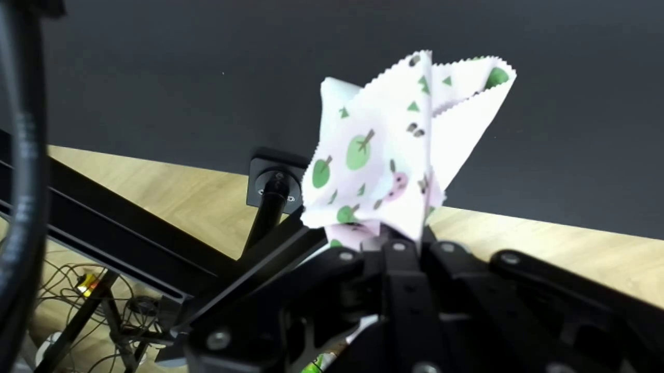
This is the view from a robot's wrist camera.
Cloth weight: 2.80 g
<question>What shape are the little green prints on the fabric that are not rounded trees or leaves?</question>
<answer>Small triangles</answer>
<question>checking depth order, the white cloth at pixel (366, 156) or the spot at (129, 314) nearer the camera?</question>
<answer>The white cloth at pixel (366, 156)</answer>
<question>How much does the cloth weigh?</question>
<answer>The cloth weighs 2.80 g.</answer>
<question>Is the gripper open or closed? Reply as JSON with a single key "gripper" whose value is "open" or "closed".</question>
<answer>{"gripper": "closed"}</answer>
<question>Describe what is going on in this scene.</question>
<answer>A black gripper is holding a white cloth printed with green trees and small pink details. Behind it are a dark flat surface and black metal bars above a light wood-look floor. A tangle of black cables lies on the floor at the lower left.</answer>
